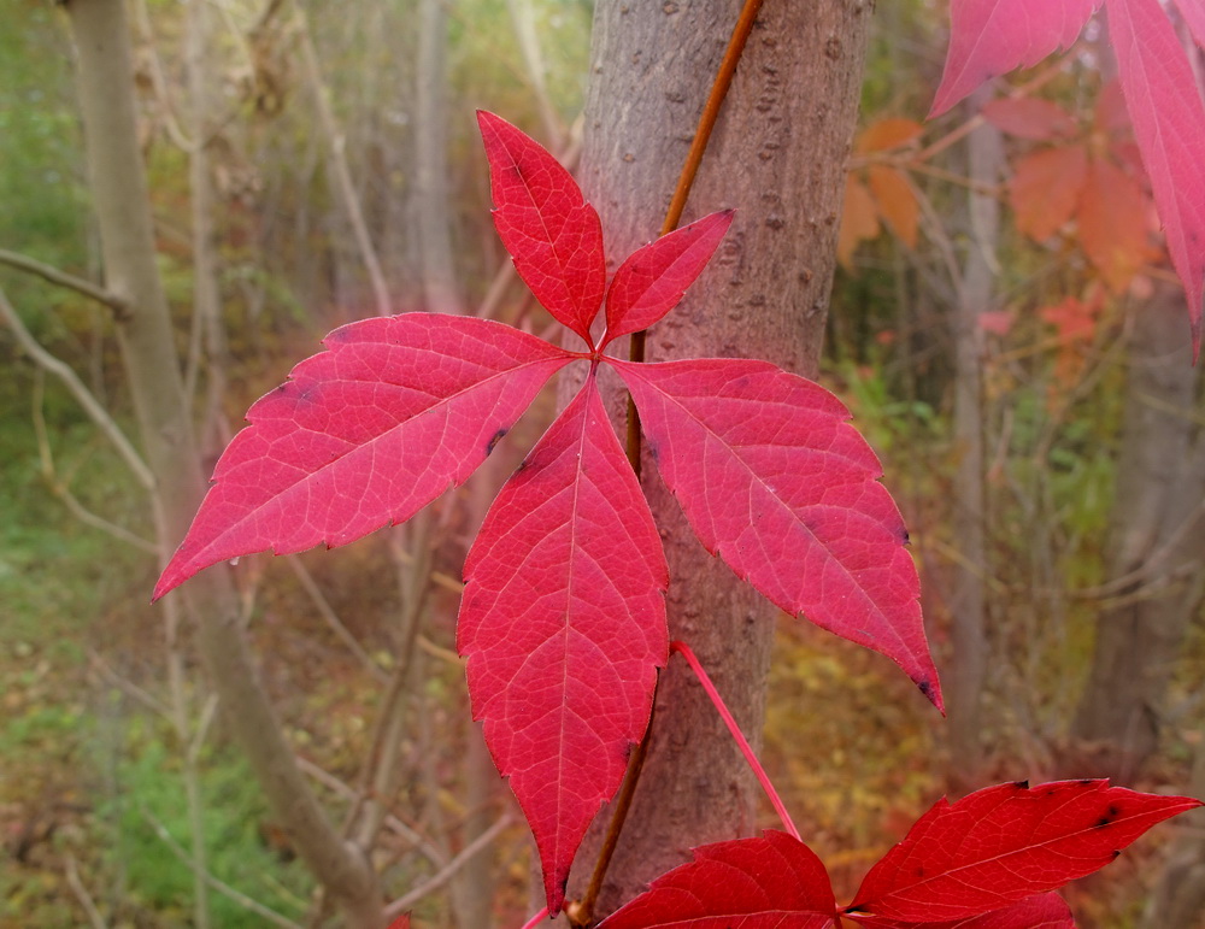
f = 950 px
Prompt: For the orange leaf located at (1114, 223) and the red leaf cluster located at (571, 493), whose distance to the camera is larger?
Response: The orange leaf.

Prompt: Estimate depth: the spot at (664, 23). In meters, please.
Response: 0.20 m.

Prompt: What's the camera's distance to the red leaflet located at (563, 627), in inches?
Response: 7 in.

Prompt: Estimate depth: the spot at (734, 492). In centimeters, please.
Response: 17 cm.

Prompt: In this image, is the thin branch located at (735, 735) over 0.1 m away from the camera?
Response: Yes.

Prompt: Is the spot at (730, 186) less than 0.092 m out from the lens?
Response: No.

